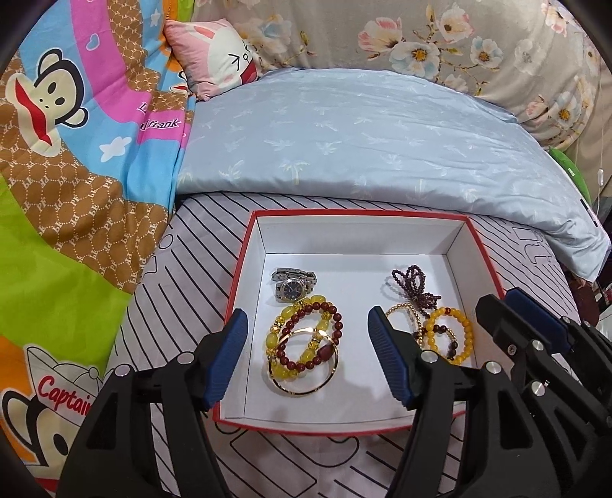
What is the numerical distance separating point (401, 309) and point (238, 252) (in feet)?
0.619

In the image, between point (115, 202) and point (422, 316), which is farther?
point (115, 202)

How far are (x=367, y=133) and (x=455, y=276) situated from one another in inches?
11.71

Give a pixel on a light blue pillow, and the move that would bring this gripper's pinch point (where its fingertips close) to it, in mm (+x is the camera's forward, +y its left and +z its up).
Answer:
[362, 135], offset (253, -103, 240)

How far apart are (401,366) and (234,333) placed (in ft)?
0.232

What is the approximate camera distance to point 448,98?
0.638 metres

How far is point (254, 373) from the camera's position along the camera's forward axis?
0.181 metres

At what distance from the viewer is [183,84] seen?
0.472 metres

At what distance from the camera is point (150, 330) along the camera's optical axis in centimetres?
20.0

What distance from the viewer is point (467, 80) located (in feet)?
2.136

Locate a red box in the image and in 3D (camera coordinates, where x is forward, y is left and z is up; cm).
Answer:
(468,270), at (20.8, -17.4, -2.3)

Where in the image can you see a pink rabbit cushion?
(218,53)

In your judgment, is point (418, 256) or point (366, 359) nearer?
point (366, 359)

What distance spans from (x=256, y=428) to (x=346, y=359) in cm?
10.6

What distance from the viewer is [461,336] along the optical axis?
190 millimetres

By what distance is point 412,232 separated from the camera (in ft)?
0.761

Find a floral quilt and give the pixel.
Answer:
(421, 39)

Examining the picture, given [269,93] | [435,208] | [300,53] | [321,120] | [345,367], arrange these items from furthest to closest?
[300,53], [269,93], [321,120], [435,208], [345,367]

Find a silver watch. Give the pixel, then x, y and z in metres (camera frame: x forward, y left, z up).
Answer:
(293, 285), at (0.221, 0.012, -0.035)

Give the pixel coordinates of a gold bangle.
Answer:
[302,344]

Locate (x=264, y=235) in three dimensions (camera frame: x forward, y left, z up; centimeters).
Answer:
(24.3, 4.3, 1.4)

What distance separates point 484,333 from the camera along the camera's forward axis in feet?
0.548

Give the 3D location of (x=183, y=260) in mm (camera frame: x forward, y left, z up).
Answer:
(259, 150, -15)
